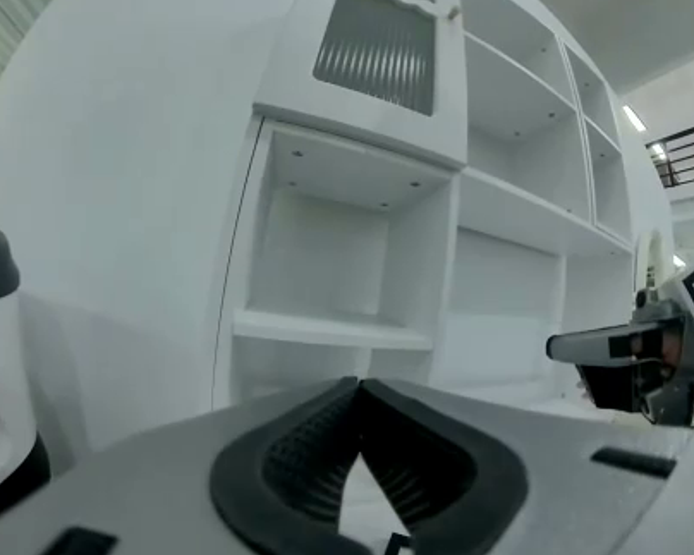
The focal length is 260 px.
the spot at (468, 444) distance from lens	5.6 centimeters
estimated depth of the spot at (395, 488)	8.1 centimeters
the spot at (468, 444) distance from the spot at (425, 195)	41.2 centimeters
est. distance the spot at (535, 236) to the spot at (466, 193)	33.6 centimeters
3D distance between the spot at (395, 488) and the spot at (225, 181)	58.9 centimeters
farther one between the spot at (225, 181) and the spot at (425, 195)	the spot at (225, 181)
